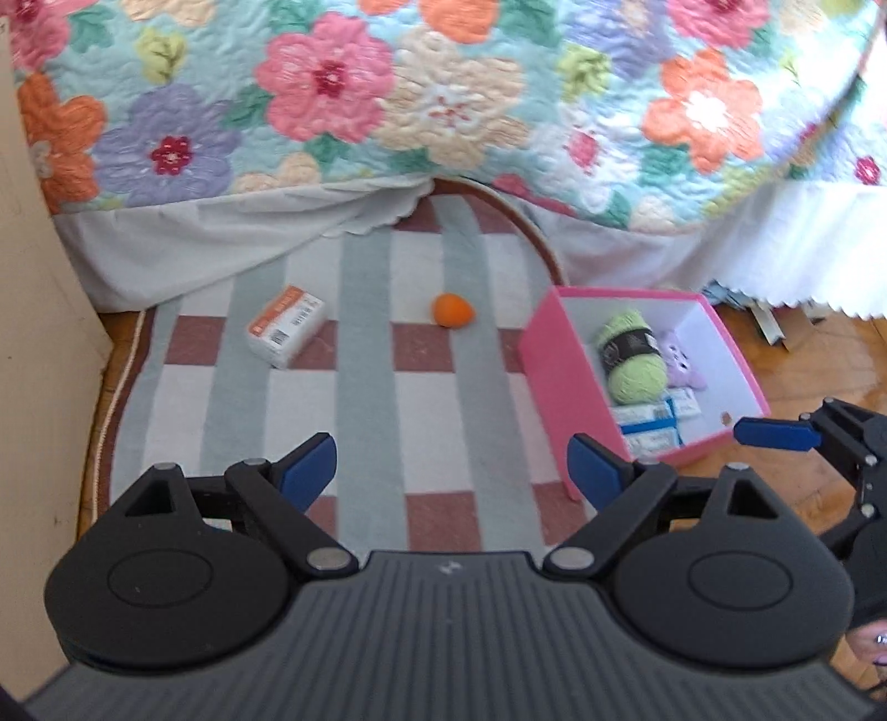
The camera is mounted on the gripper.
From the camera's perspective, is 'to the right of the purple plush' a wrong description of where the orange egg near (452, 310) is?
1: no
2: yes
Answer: 2
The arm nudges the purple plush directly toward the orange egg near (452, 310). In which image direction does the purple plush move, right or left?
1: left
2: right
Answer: 1
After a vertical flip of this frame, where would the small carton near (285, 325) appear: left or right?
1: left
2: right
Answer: 1
